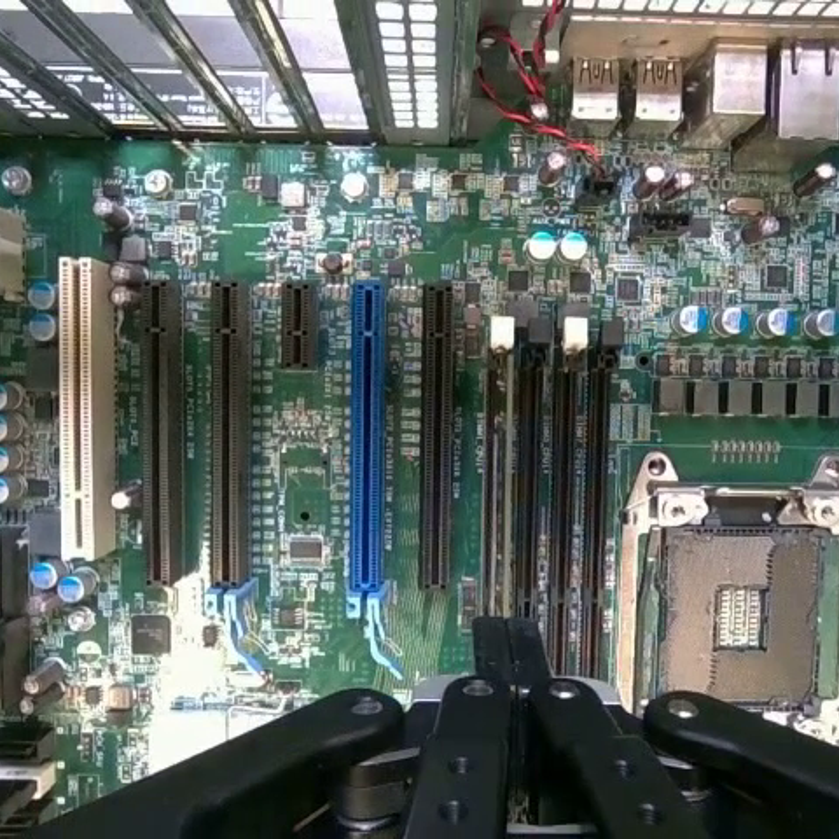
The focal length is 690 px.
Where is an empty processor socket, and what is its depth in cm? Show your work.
Position in the image: (747, 603)
Edge pixels: (665, 607), (818, 621)
Span in the image = sqrt((818 - 665)^2 + (621 - 607)^2) = 154 px
Actual span ≈ 4.9 cm
Depth = focal length * actual span / span in the image = 690 * 4.9 / 154 = 22.0 cm
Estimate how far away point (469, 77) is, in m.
0.165
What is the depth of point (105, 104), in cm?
18.4
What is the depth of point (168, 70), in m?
0.164
